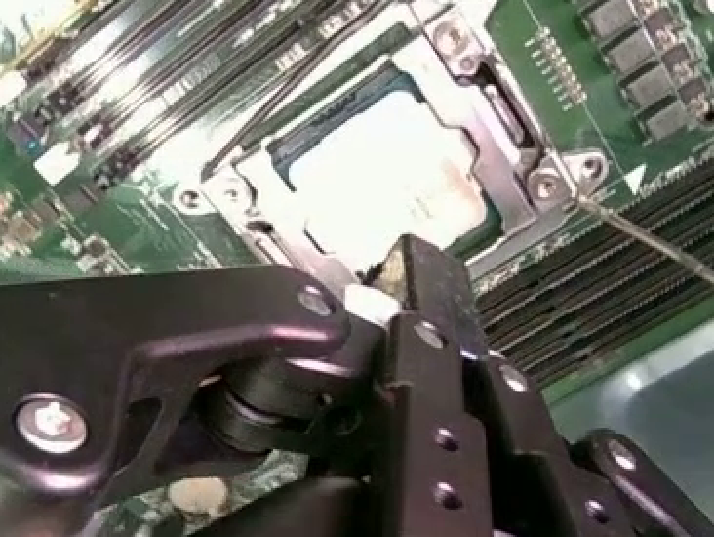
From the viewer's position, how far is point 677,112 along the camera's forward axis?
19.8 centimetres

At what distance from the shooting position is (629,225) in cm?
21.6

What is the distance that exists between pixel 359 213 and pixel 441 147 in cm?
2.8

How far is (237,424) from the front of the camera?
111 millimetres

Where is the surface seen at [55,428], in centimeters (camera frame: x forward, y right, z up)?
(7.2, -2.8, -1.5)

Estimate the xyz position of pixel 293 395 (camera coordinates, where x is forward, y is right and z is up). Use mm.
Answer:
(115, -9, -19)

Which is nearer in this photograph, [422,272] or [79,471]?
[79,471]

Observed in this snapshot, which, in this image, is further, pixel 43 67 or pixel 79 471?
pixel 43 67

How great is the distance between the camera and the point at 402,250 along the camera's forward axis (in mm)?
161

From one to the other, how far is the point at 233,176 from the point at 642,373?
0.136 meters

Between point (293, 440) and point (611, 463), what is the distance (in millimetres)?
49

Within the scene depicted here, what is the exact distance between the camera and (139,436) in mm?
96

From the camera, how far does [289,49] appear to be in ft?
0.649

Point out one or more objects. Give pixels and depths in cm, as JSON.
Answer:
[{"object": "thin metal lever", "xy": [679, 252], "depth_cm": 21.9}]

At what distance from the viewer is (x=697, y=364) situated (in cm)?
22.8

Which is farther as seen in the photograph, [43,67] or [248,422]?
[43,67]

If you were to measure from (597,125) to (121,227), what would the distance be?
13.4 centimetres

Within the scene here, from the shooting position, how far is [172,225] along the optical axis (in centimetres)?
22.1
